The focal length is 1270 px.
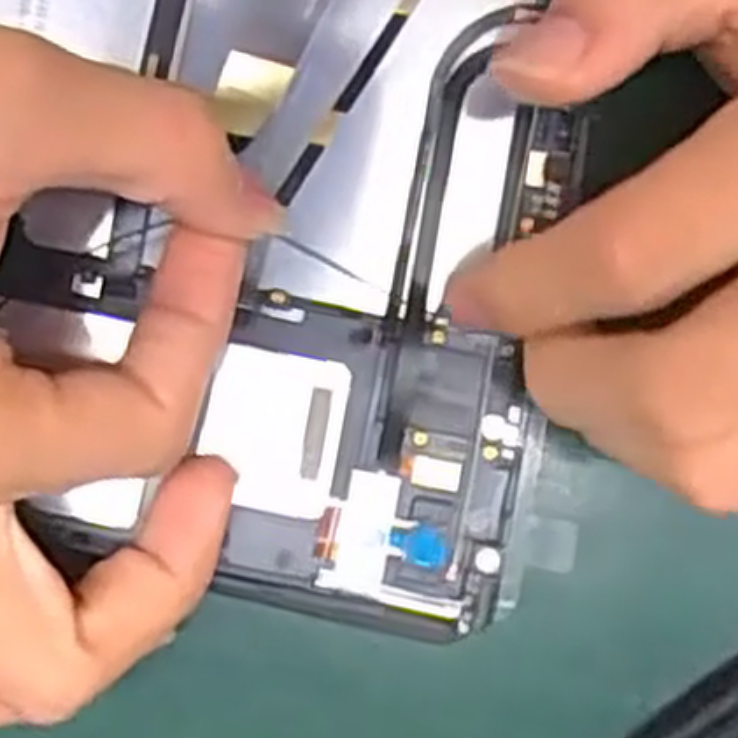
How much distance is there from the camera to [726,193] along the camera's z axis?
215 mm

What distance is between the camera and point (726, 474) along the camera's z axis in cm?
22.7

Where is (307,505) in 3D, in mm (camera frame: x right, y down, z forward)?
(-13, 28, 270)

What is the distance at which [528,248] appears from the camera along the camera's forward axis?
239 mm

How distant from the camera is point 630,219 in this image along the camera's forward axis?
0.727 feet

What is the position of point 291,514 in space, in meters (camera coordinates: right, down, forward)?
(-0.016, 0.030, 0.270)

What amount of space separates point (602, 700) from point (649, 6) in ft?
0.515

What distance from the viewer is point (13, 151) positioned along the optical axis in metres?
0.211

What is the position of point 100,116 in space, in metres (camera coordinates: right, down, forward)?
(-0.047, -0.044, 0.217)

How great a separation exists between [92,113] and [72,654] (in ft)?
0.321

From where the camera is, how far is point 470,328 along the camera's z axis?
0.263 m

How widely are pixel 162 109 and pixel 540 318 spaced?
0.261 ft

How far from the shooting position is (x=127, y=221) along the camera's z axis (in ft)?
0.884

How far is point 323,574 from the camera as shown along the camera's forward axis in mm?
270

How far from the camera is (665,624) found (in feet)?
0.986

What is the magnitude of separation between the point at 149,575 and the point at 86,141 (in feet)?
0.279
